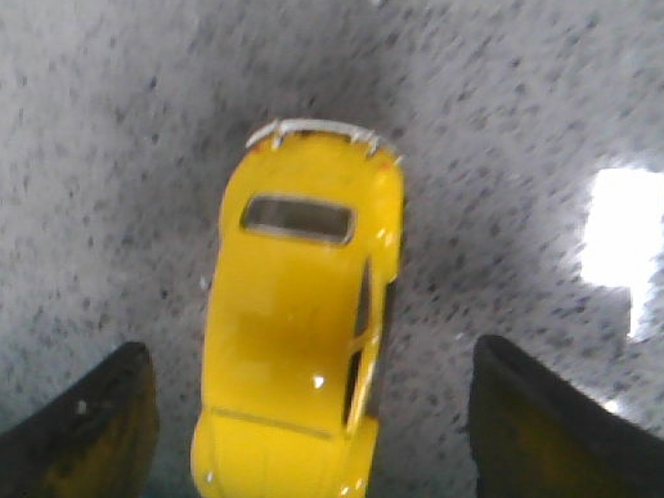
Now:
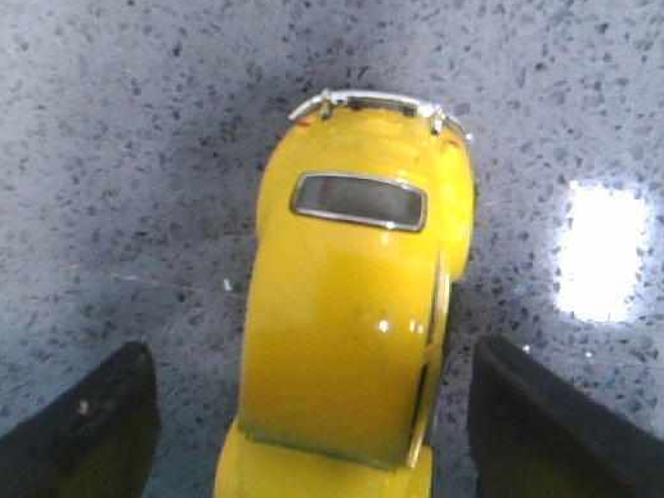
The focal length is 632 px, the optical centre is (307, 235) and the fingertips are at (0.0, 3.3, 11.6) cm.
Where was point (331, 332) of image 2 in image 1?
[275, 327]
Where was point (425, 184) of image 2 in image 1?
[354, 203]
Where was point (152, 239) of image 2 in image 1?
[138, 245]
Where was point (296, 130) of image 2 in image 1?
[249, 158]
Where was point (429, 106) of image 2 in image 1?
[363, 133]
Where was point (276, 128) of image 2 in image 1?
[239, 150]
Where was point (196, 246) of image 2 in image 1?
[175, 251]
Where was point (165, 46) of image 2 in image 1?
[142, 80]
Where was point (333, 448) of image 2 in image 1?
[283, 420]
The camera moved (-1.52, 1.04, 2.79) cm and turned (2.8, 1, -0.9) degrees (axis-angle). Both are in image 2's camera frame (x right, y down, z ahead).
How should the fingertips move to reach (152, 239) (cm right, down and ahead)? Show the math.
In image 1: (138, 245)
Lens distortion: small
With the camera's turn undone = (138, 245) rotated by (-2.8, -1, 0.9) degrees = (125, 273)
Parallax in y = 273 − 239 = 34 px
Pixels from centre = 273 − 235 = 38 px
Depth = (focal length × move down − pixels from centre × move ahead) / parallax = (632 × 1.04 − 38 × 2.79) / 34 = (657.28 − 106.02) / 34 = 551.26 / 34 = 16.2 cm
Right of the camera = (x − centre x) × depth / focal length = (152 − 307) × 16.2 / 632 = -4.0 cm
Down from the camera = (y − centre y) × depth / focal length = (239 − 235) × 16.2 / 632 = 0.1 cm
From the fingertips = (right, down, depth) − fingertips = (-4.0, 0.1, 16.2) − (0.0, 3.3, 11.6) = (-4.0, -3.2, 4.6) cm
If I closed now, would that point be between the fingertips? no
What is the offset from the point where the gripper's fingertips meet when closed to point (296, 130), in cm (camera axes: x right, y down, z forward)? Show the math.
In image 1: (249, 158)
Lens distortion: small
With the camera's turn undone = (249, 158) rotated by (-2.8, -1, 0.9) degrees = (239, 188)
Parallax in y = 188 − 130 = 58 px
Pixels from centre = 188 − 235 = -47 px
Depth = (focal length × move down − pixels from centre × move ahead) / parallax = (632 × 1.04 − (-47) × 2.79) / 58 = (657.28 − (-131.13)) / 58 = 788.41 / 58 = 13.6 cm
Right of the camera = (x − centre x) × depth / focal length = (296 − 307) × 13.6 / 632 = -0.2 cm
Down from the camera = (y − centre y) × depth / focal length = (130 − 235) × 13.6 / 632 = -2.3 cm
From the fingertips = (right, down, depth) − fingertips = (-0.2, -2.3, 13.6) − (0.0, 3.3, 11.6) = (-0.2, -5.6, 2.0) cm
If I closed now, would that point be between the fingertips? no
